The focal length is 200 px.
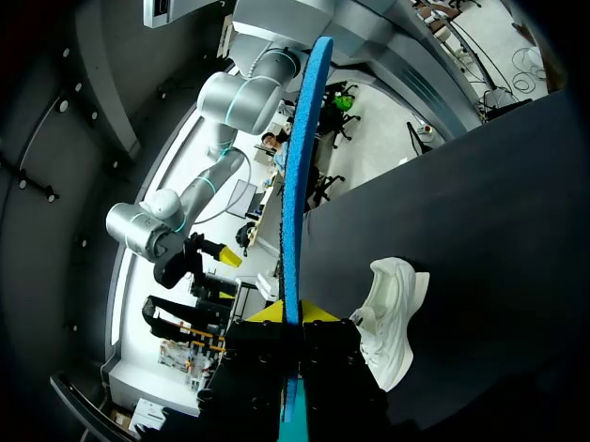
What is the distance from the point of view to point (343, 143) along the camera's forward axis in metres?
2.901

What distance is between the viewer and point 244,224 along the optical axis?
10.476 ft

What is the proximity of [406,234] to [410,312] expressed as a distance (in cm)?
18.6

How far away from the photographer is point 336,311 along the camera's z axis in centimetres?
54.3

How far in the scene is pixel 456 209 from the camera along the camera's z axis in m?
0.302

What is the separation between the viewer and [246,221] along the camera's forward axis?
3.203 metres

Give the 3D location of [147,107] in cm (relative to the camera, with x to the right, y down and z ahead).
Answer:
(-246.9, -193.1, 221.6)

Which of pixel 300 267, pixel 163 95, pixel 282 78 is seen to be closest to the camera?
pixel 282 78

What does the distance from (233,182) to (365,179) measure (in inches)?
86.51

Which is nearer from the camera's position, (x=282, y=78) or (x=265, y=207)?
(x=282, y=78)

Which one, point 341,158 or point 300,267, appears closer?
point 300,267

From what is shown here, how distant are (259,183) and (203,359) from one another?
3.248 metres

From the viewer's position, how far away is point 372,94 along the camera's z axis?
2466mm

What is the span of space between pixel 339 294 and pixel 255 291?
2.784 meters

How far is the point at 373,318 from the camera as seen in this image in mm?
294

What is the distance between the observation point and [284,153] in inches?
96.69

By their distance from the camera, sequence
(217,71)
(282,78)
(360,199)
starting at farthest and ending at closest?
(217,71) → (360,199) → (282,78)

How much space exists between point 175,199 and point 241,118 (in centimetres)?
25.2

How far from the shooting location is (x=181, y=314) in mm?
1841

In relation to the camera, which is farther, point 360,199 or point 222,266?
point 222,266

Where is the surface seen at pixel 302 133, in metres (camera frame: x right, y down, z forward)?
(0.003, -0.031, 0.066)

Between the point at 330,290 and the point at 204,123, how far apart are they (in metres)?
3.896

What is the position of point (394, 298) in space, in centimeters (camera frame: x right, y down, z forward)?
(17.0, 13.2, 29.0)
